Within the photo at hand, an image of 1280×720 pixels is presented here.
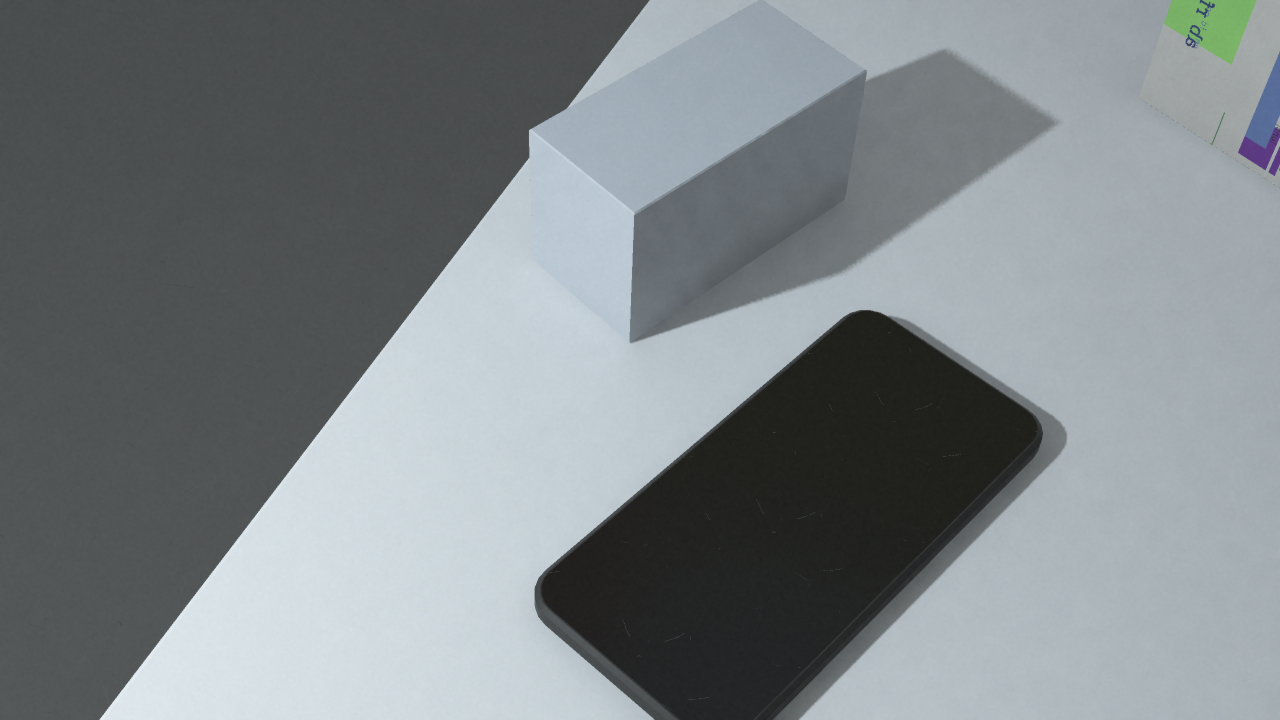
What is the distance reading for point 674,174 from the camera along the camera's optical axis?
0.497 metres

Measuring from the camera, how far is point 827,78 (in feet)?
1.731

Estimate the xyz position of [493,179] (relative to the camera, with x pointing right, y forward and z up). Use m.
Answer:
(-0.146, 1.645, 0.179)

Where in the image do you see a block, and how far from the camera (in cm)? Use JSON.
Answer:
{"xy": [692, 166], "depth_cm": 50.0}

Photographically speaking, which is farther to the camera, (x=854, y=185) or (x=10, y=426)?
(x=10, y=426)

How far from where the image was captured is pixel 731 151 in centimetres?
50.4

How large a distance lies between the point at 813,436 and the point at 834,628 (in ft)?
0.218

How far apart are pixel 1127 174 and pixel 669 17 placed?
18.2 centimetres

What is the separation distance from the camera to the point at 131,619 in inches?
51.64

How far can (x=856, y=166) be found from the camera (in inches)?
23.12

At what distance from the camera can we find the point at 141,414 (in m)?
1.443

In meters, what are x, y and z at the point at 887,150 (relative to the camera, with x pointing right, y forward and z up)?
(0.089, 0.593, 0.075)

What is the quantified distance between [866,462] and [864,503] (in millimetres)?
15

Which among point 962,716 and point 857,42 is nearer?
point 962,716

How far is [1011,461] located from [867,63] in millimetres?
194

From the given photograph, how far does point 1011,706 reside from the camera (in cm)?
45.1

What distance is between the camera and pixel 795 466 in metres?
0.491

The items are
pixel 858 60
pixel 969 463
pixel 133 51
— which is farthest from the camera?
pixel 133 51
